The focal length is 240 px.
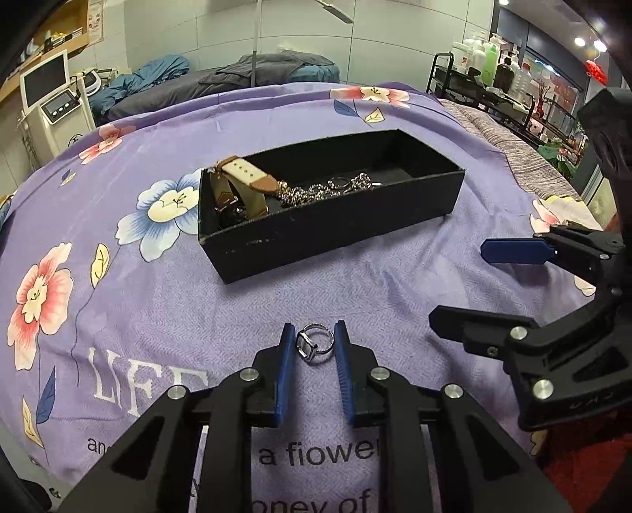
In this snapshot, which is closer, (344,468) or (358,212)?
(344,468)

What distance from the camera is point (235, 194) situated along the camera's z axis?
0.659ft

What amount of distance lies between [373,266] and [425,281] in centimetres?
3.6

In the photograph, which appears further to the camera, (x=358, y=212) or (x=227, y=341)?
(x=358, y=212)

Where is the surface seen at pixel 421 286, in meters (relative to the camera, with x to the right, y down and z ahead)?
(0.067, 0.012, 0.143)

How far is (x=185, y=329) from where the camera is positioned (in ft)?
0.425

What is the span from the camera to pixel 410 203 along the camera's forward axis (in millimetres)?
159

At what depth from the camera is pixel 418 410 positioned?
6.2cm

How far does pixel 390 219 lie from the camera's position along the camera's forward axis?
164 mm

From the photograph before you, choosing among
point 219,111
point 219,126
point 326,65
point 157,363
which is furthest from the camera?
point 326,65

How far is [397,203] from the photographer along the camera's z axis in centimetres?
15.4

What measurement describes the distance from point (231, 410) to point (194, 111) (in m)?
0.516

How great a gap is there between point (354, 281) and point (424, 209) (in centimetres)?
8.2

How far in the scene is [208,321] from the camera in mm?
135

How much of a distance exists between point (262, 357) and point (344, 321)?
2.22 inches

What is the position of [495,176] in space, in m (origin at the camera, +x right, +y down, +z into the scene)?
(0.253, -0.128, 0.253)

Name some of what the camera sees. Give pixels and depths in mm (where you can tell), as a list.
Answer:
- silver ring (315,343)
- machine (51,102)
- black open box (339,233): 156 mm
- purple flowered cloth (158,300): 141 mm
- tan-strap watch (243,177): 135 mm

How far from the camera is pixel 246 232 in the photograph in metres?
0.129
